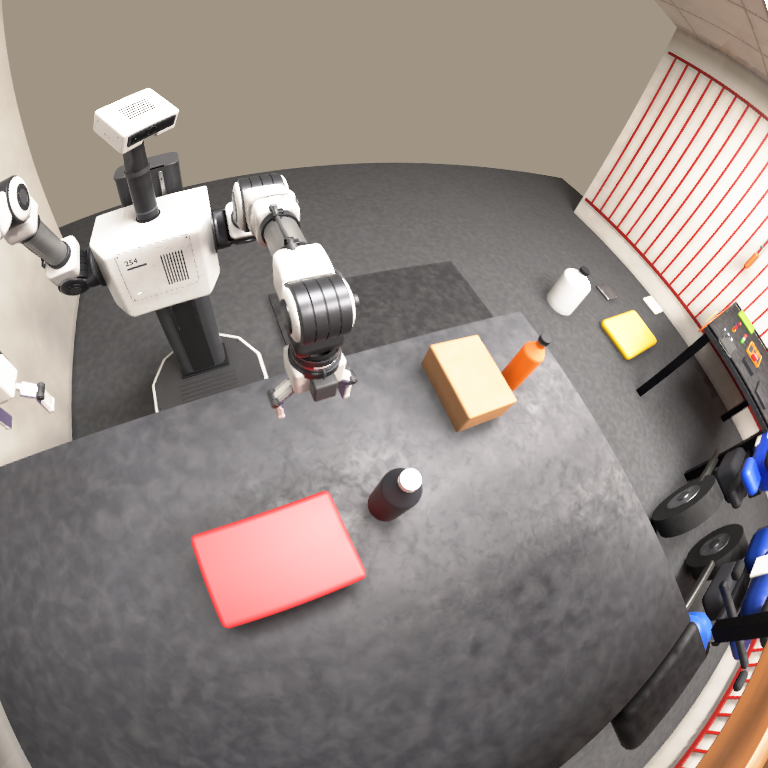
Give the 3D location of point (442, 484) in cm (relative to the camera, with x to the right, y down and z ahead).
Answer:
(13.9, 23.8, 81.4)

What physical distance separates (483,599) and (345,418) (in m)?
0.54

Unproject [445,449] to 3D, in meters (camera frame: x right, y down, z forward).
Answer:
(0.152, 0.162, 0.863)

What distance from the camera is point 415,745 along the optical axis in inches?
18.83

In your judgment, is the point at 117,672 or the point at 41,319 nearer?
the point at 117,672

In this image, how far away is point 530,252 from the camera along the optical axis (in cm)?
302.6

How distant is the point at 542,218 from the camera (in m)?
3.52

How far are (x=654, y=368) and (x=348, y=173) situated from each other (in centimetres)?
349.8

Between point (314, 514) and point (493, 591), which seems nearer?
point (314, 514)

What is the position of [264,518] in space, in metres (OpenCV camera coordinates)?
(-0.212, 0.238, 0.577)

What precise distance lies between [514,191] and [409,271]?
2493mm

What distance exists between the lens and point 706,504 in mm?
1406

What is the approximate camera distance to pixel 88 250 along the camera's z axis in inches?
26.06

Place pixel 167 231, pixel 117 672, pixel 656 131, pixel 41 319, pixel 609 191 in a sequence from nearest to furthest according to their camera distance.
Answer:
pixel 117 672 < pixel 167 231 < pixel 41 319 < pixel 656 131 < pixel 609 191

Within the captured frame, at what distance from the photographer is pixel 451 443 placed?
2.868 feet

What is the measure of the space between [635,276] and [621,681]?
169.05 inches

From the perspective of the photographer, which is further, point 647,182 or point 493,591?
point 647,182

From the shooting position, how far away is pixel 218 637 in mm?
539

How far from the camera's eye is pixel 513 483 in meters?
0.85

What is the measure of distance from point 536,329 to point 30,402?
3.12 m

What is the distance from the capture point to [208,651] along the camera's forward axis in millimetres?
517

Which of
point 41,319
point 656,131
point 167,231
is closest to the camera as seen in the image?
point 167,231

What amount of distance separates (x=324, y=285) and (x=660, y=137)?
4528mm
